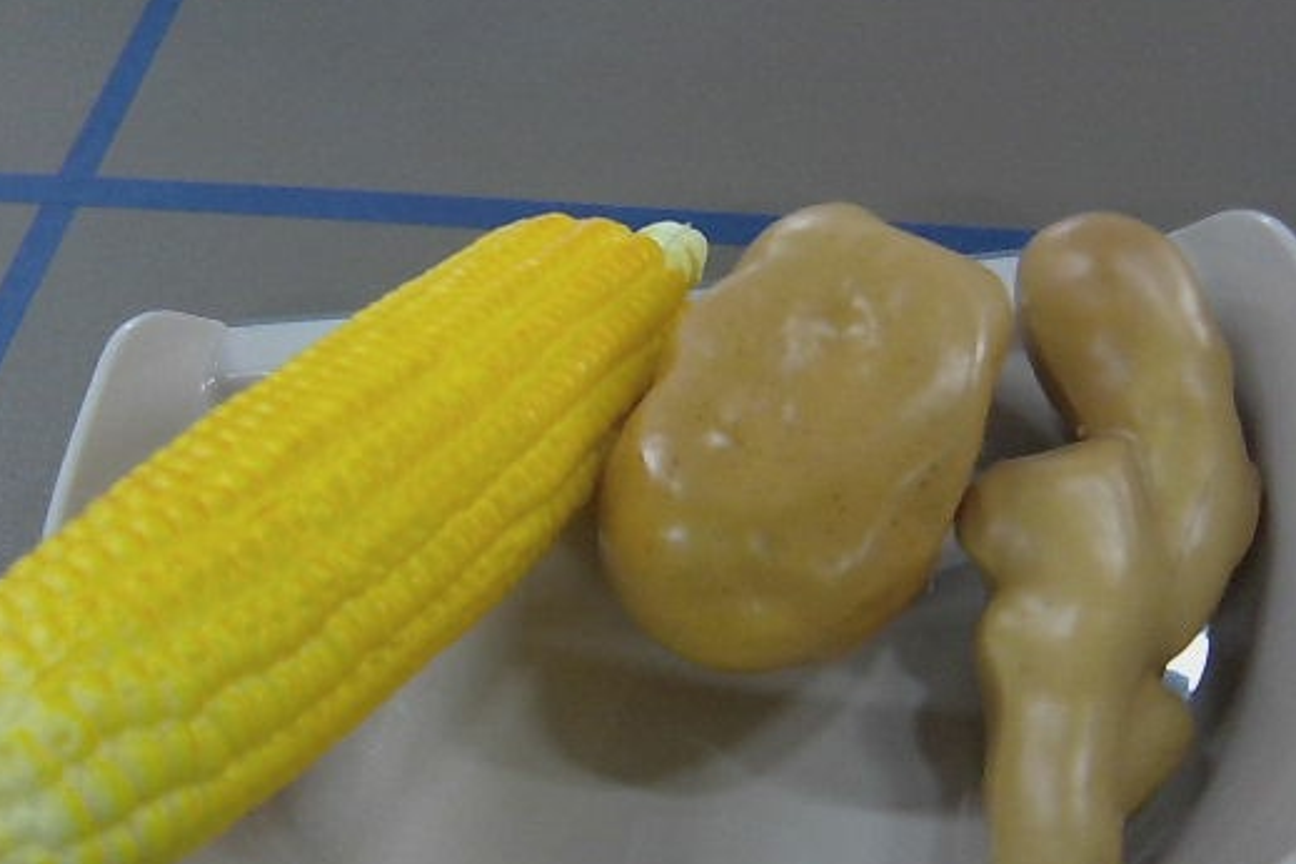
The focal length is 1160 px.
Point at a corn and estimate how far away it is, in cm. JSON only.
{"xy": [181, 650], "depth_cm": 14.6}
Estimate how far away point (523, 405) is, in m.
0.179
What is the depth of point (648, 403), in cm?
18.8
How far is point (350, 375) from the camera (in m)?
0.172
